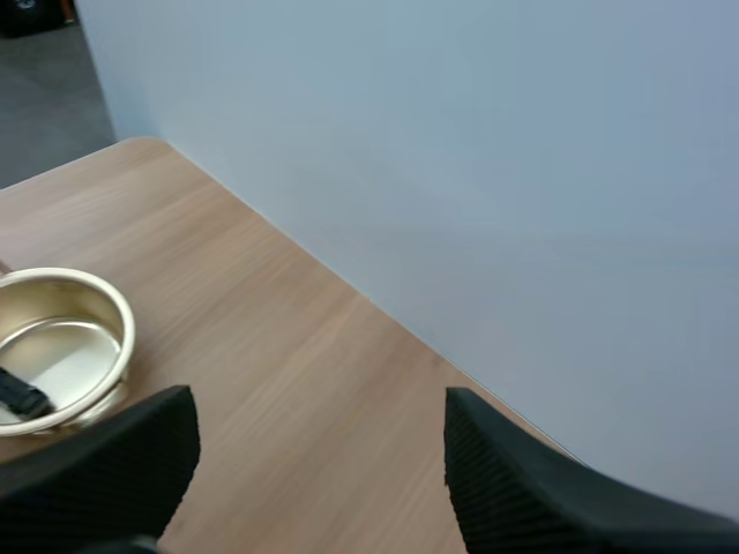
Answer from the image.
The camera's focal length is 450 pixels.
Nearer to camera: the small dark car at pixel (21, 391), or the surface at (20, 241)?
small dark car at pixel (21, 391)

Say how far the small dark car at pixel (21, 391) is from the surface at (601, 90). I need it in cm. Just the number.
52.4

Relative to the camera, is the surface at (601, 90) farther off than the pot at pixel (69, 335)? Yes or no?
No

Compute the depth difference, the surface at (89, 194) minus the surface at (259, 111). I need it in cm. Just the number.
8.2

Say the depth of the surface at (614, 344). I need it in cm. Just the number.
40.9

distance the pot at pixel (69, 335) and the surface at (90, 336)
I need it in cm. Just the number.
2.0

Estimate the distance from the camera to the surface at (612, 504). I need it in cm. Just the number.
6.0

